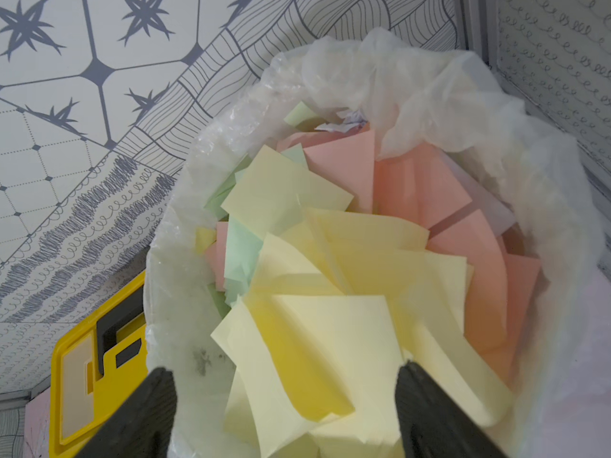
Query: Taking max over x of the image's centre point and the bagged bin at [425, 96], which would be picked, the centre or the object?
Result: the object
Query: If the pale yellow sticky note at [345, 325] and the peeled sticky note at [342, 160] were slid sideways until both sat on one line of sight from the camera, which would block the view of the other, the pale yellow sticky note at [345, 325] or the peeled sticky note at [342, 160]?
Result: the pale yellow sticky note
